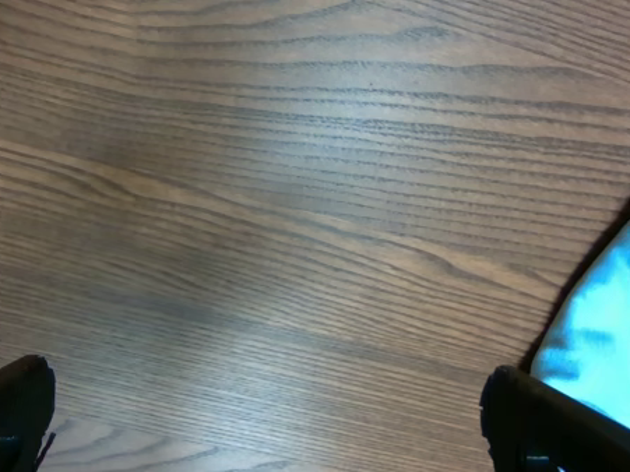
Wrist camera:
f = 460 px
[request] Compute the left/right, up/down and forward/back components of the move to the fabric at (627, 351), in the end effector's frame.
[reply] Right by 22.5 centimetres, down by 12.5 centimetres and forward by 14.8 centimetres
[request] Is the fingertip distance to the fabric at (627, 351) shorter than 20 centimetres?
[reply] No
